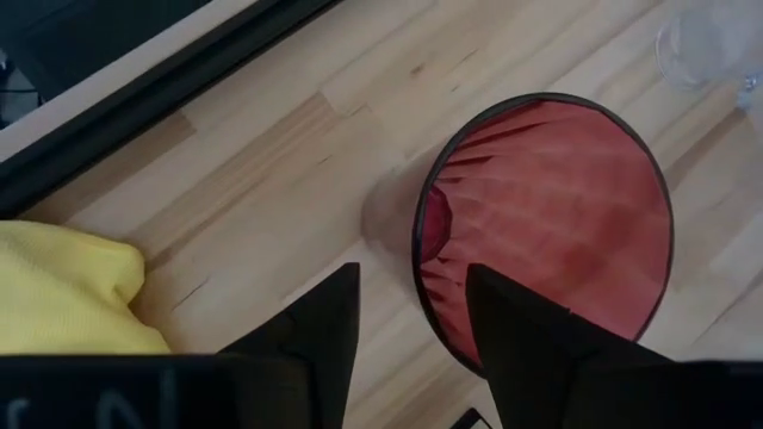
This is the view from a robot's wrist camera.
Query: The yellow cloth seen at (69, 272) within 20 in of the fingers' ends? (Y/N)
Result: Y
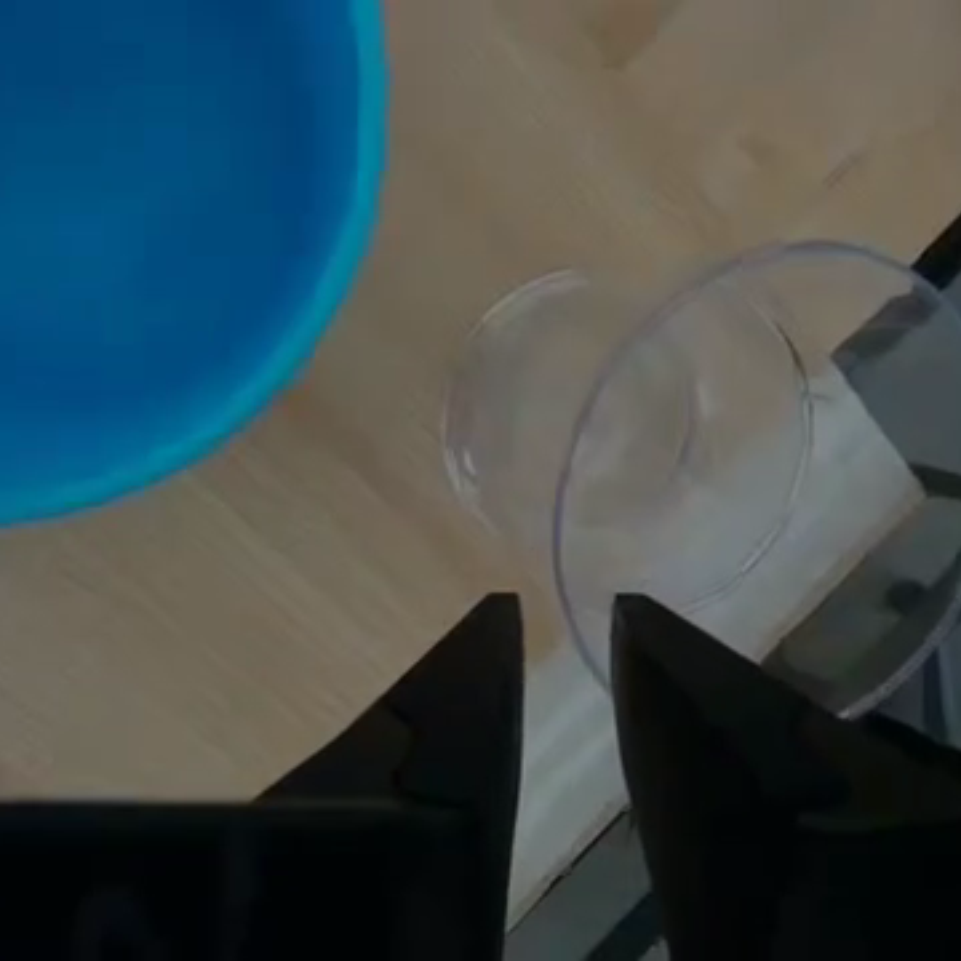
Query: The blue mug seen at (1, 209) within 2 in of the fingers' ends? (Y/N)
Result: N
